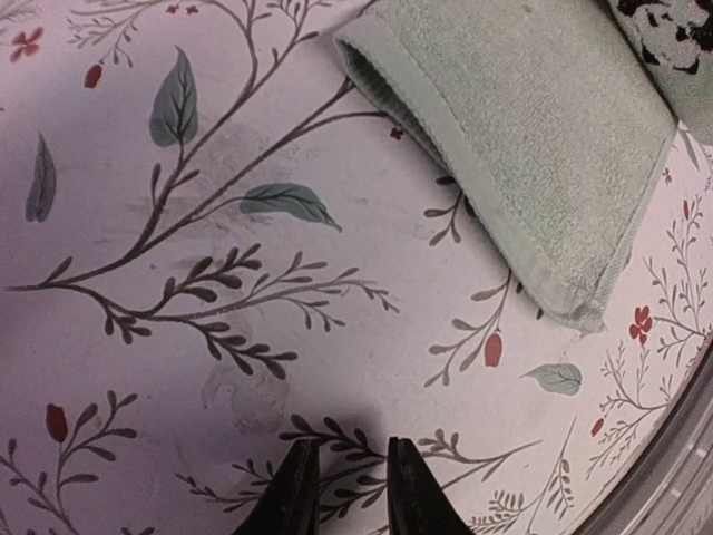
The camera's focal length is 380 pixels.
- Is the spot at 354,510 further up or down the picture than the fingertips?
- Down
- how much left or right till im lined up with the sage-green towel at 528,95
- Right: 2.5 in
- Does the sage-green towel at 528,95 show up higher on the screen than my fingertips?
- Yes
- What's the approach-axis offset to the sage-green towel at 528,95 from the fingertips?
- 2.8 in
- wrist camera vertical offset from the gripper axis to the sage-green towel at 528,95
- Up: 3.6 in
